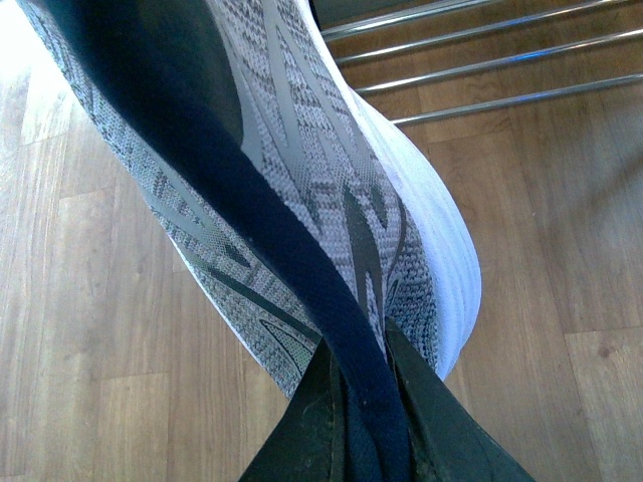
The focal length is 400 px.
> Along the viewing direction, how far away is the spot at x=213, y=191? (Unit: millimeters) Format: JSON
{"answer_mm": 59}
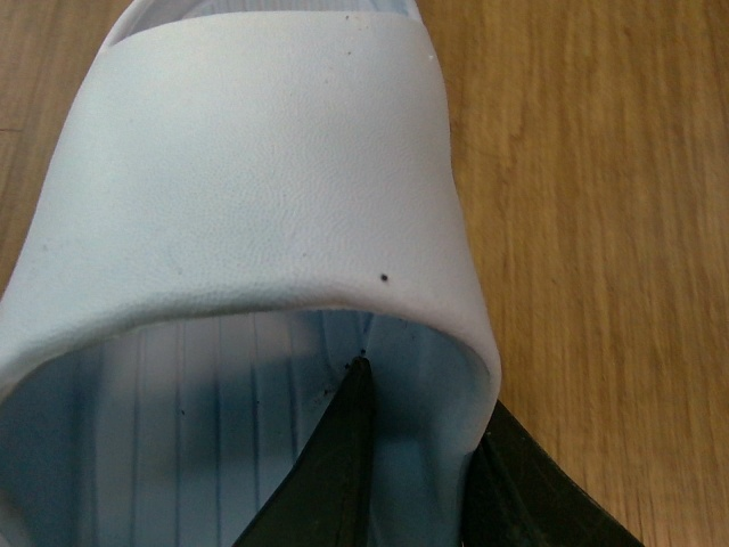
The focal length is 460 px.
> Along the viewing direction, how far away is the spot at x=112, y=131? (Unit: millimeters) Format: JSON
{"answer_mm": 70}
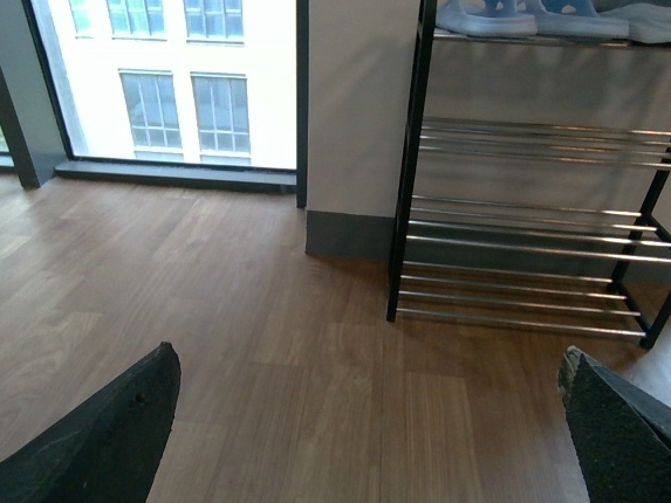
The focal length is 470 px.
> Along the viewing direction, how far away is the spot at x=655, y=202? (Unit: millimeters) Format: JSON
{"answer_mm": 948}
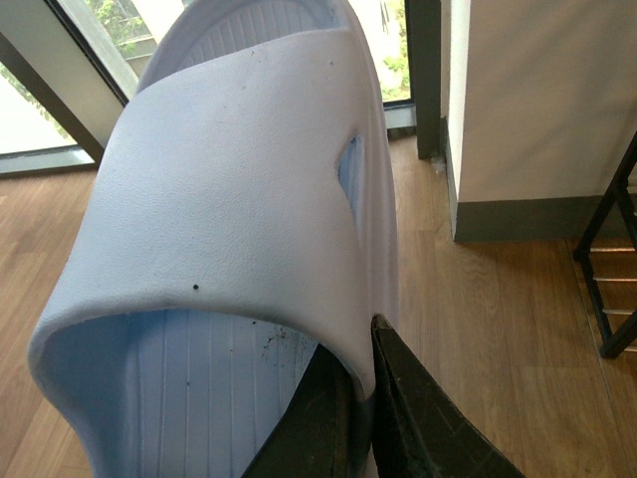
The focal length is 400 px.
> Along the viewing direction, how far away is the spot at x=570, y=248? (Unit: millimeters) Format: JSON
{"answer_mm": 675}
